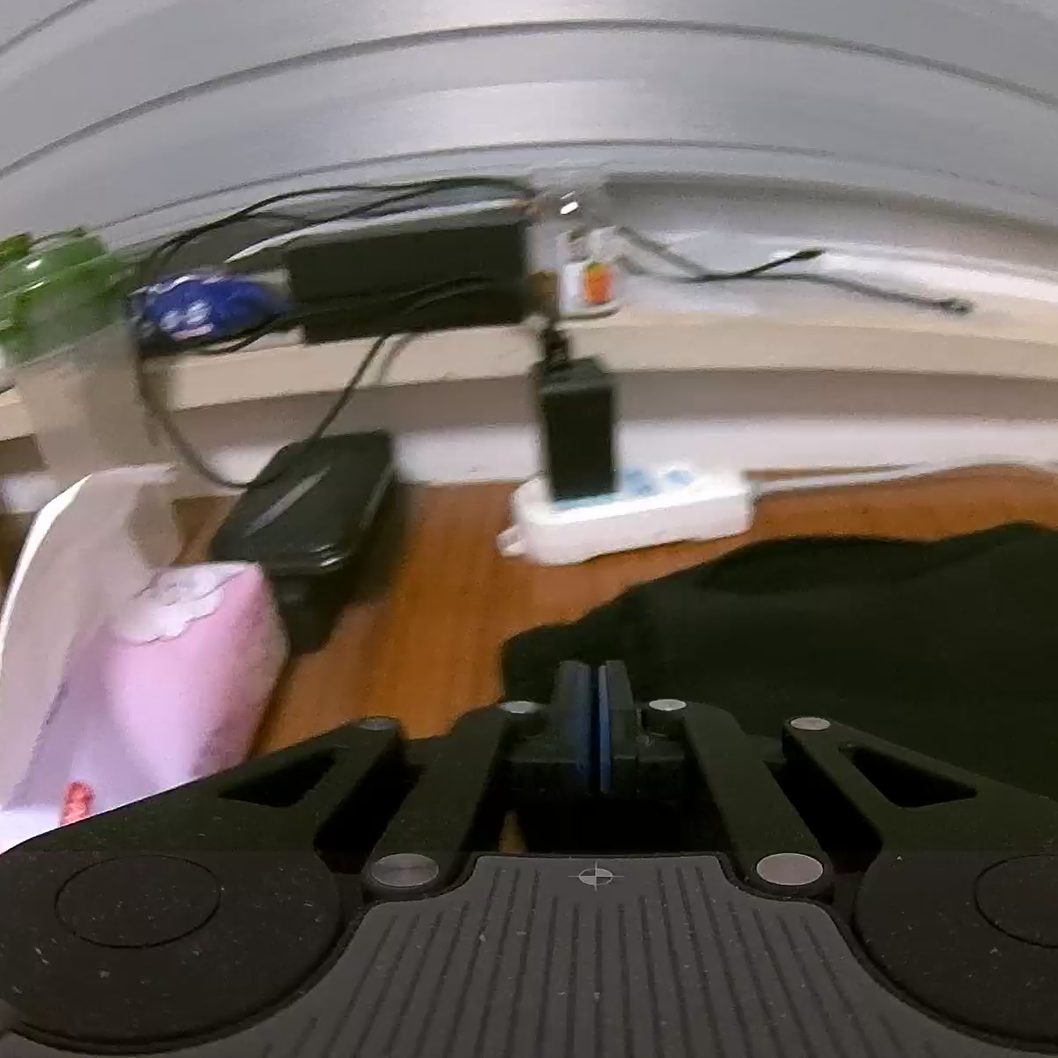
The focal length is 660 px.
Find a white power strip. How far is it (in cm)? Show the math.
Location: (672, 502)
Endpoints: (513, 524), (753, 501)
Span in the image = √((753 − 513)² + (524 − 501)²) = 241 px
True span ≈ 13.2 cm
Depth = focal length × true span ÷ span in the image = 660 × 13.2 ÷ 241 = 36.1 cm
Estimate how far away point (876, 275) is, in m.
0.43
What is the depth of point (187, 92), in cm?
30.8
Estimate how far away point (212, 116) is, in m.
0.32
